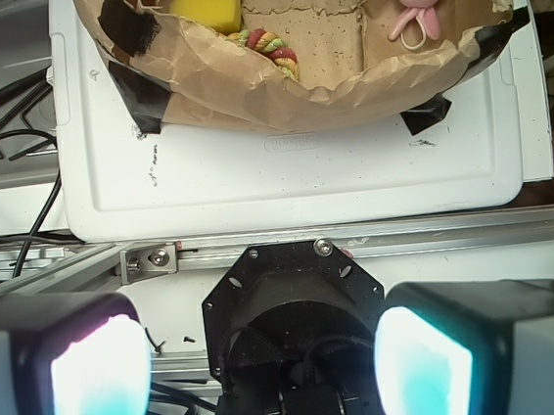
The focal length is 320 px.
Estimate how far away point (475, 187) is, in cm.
28.1
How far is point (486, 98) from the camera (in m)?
0.281
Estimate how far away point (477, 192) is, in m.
0.280
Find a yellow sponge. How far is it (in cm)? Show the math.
Position in the image: (215, 10)
Edges: (169, 9), (240, 12)
Span in pixels = √((240 − 169)² + (12 − 9)²) = 71 px
Physical span ≈ 5.9 cm
Depth = focal length × physical span ÷ span in pixels = 320 × 5.9 ÷ 71 = 26.6 cm
